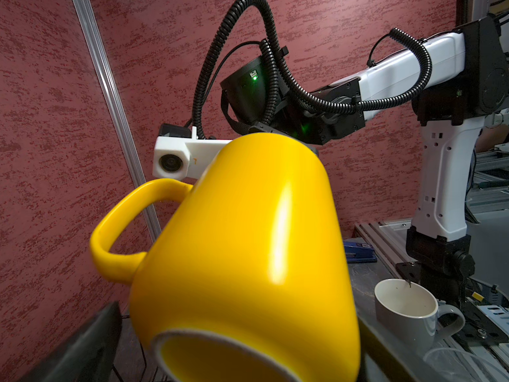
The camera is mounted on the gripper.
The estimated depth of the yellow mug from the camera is 7.2cm.
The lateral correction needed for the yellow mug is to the right.
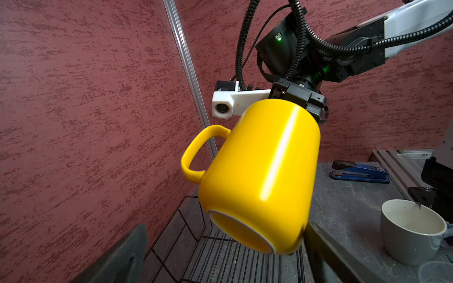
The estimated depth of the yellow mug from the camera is 9.4cm.
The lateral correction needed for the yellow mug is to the right.
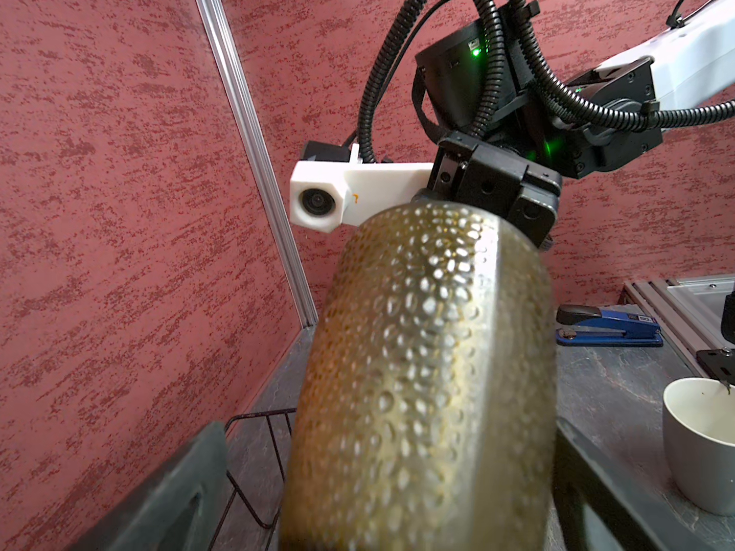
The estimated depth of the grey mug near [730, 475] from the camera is 31.4cm.
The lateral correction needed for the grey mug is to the right.
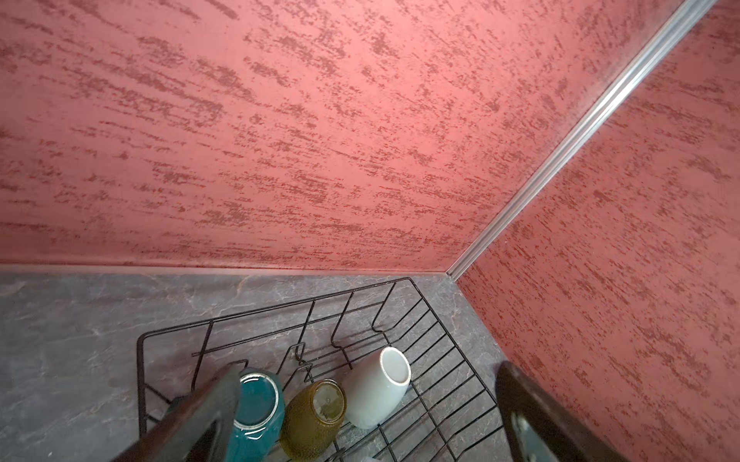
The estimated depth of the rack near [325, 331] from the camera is 50.9cm.
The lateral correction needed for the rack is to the left.
